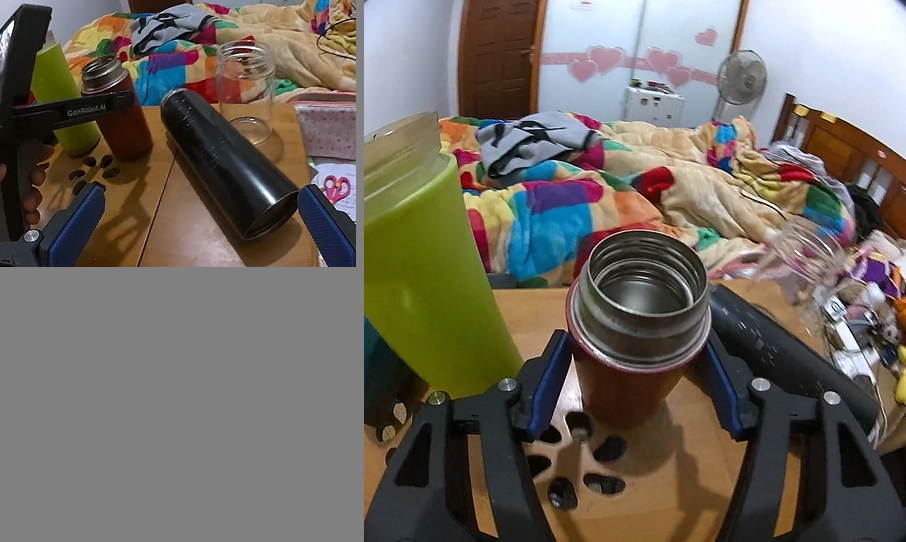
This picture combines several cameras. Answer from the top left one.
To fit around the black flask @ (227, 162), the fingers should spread 5.9 cm.
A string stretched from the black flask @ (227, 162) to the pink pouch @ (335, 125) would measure 33.6 cm.
